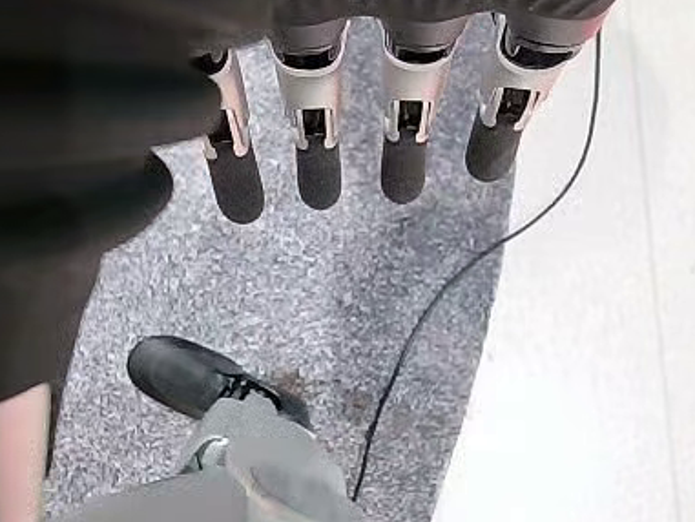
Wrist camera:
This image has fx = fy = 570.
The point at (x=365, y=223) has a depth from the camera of 68 cm.
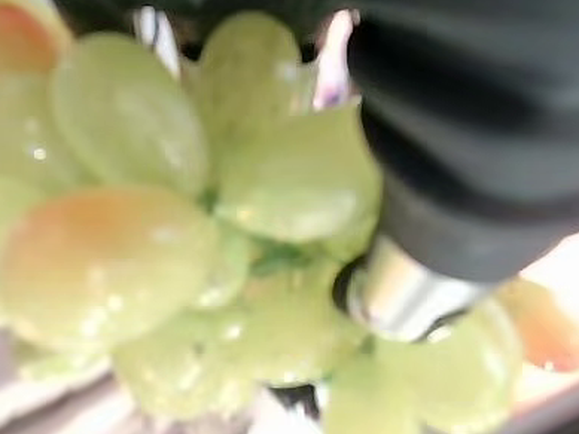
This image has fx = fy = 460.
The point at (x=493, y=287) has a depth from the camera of 8 cm.
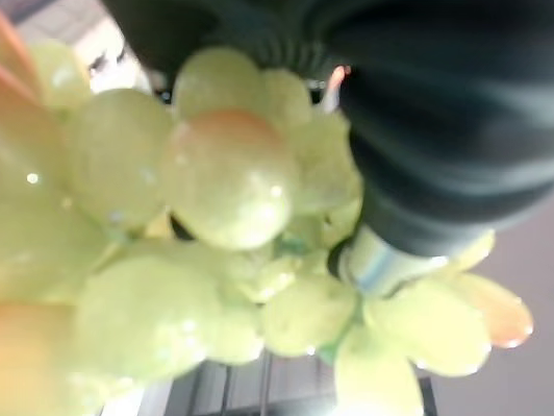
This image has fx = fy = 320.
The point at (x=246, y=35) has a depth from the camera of 8 cm.
